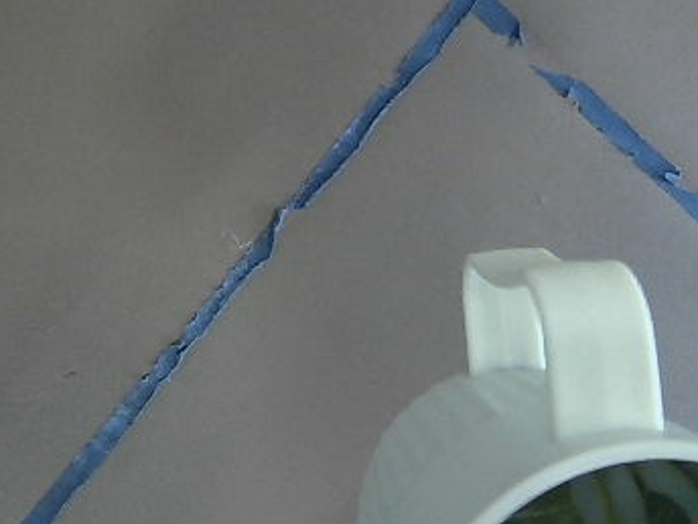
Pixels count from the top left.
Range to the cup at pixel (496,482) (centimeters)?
15.5 cm
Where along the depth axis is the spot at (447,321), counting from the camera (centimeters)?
39.1 cm
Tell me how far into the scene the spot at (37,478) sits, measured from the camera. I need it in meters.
0.368 m
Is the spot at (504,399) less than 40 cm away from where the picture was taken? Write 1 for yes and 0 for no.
1
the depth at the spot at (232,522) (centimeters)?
39.9 cm
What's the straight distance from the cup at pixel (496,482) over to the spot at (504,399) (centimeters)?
2.7 cm
